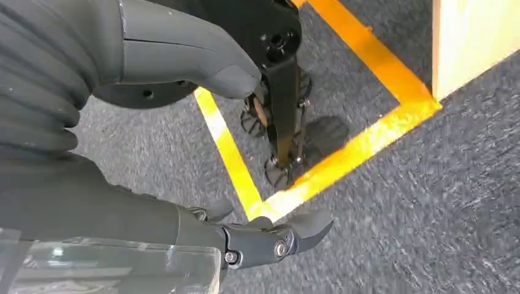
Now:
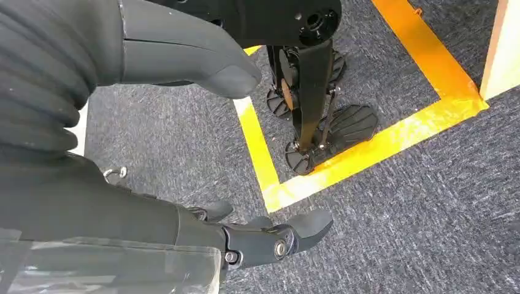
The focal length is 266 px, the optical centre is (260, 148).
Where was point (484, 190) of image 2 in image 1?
[451, 182]
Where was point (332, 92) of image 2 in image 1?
[302, 106]
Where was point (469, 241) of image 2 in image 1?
[446, 231]
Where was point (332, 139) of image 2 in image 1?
[307, 152]
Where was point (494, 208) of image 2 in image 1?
[462, 198]
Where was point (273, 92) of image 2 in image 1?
[246, 113]
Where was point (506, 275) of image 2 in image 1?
[483, 259]
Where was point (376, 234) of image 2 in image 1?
[362, 238]
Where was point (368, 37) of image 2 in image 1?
[329, 55]
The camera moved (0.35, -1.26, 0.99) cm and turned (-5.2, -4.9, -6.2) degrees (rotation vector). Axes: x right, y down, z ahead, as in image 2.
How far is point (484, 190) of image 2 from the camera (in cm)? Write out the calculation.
In image 1: (451, 182)
Lens distortion: small
Without the rotation = (451, 182) rotated by (5.2, 4.9, 6.2) degrees = (481, 182)
Shift in y = 182 - 190 = -8 px, too small to triangulate
Depth ≈ 47.3 cm
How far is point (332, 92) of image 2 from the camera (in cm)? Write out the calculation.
In image 1: (302, 106)
Lens distortion: small
Without the rotation = (302, 106) rotated by (5.2, 4.9, 6.2) degrees = (332, 86)
Shift in y = 86 - 92 = -6 px, too small to triangulate
Depth ≈ 43.9 cm
